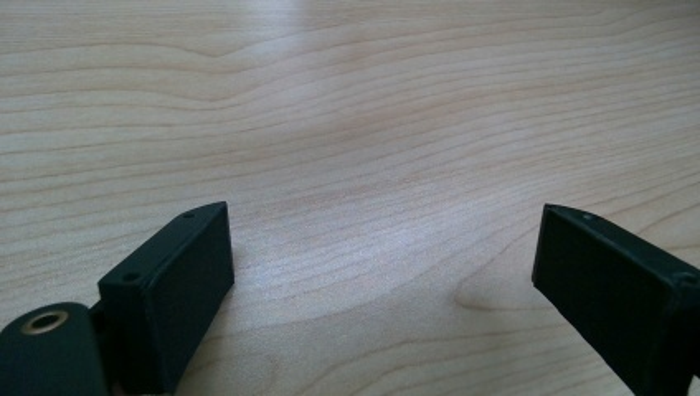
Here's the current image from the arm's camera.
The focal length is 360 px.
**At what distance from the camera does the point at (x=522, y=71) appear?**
about 17 centimeters

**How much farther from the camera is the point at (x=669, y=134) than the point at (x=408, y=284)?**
about 5 centimeters

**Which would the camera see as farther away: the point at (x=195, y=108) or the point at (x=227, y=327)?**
the point at (x=195, y=108)

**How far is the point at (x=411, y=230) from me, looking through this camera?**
about 12 centimeters

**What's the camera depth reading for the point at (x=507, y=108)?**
about 15 centimeters

